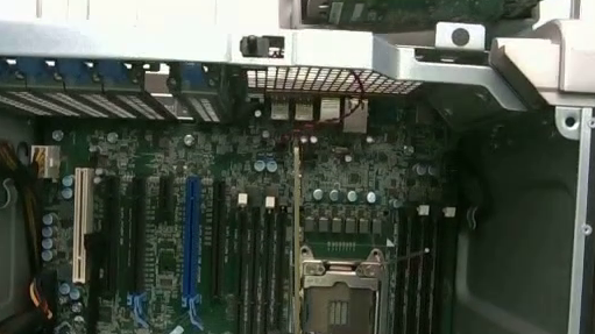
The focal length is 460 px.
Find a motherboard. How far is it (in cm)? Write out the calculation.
Position in the image: (195, 235)
Edge pixels: (57, 275), (442, 252)
Apparent span = √((442 − 57)² + (275 − 252)²) = 386 px
Actual span ≈ 29.9 cm
Depth = focal length × actual span / apparent span = 460 × 29.9 / 386 = 35.6 cm
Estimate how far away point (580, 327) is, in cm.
21.4
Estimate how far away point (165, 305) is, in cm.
35.6
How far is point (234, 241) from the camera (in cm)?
35.5
